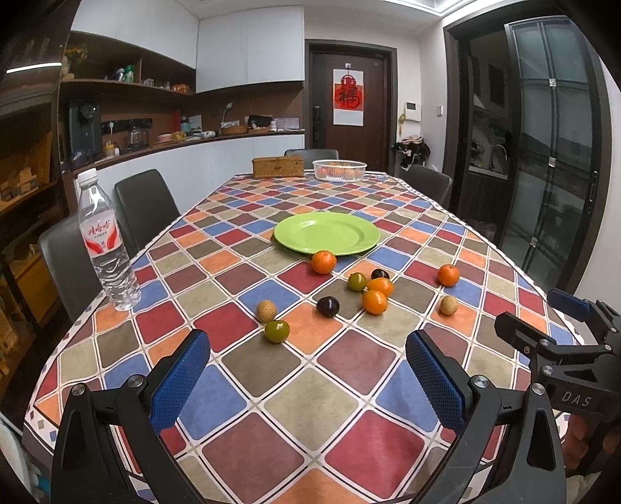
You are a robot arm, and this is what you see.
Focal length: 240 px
- Measure the straight-line distance from the spot at pixel (130,333) to the spot at pixel (138,93). Measure in mm. Roughly is fine.
- 1909mm
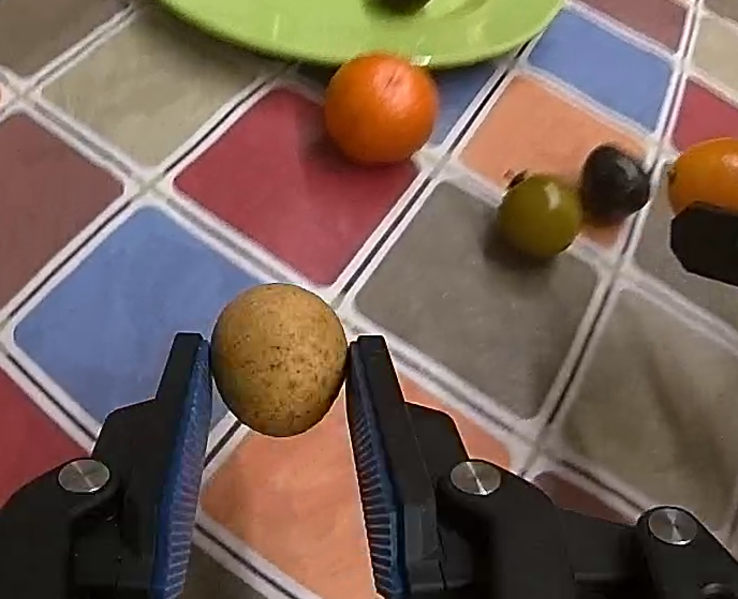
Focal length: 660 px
- Measure the straight-line distance from the spot at pixel (320,384) to the spot at pixel (516,66). Measure in mm. Roughly is fine.
- 217mm
